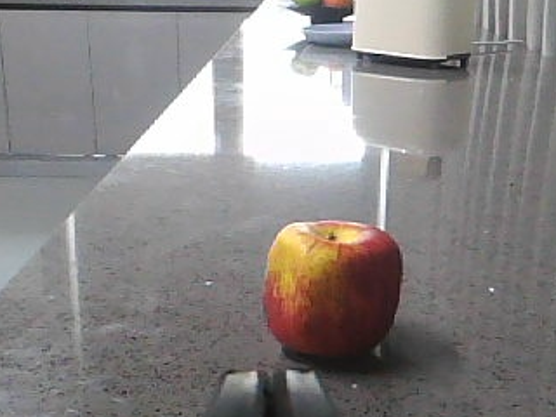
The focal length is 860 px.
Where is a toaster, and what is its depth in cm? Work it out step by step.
Position in the image: (416, 14)
Endpoints: (355, 12), (476, 18)
Size in pixels = sqrt((476 - 355)^2 + (18 - 12)^2) = 121 px
Actual size: about 23.1 cm
Depth = focal length * actual size / size in pixels = 860 * 23.1 / 121 = 164.2 cm
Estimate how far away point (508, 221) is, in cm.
66.3
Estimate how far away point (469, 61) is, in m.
1.65
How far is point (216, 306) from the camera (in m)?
0.49
